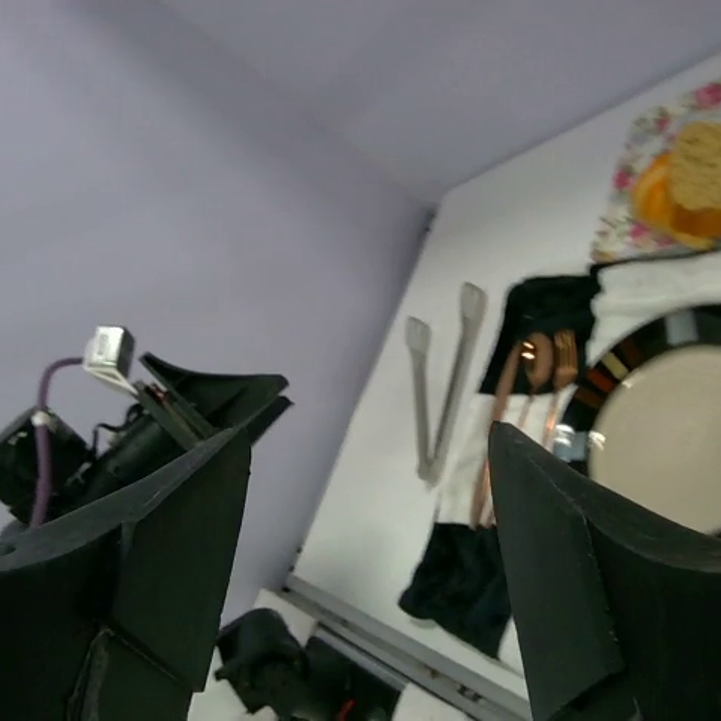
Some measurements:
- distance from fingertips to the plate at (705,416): 38.2 cm
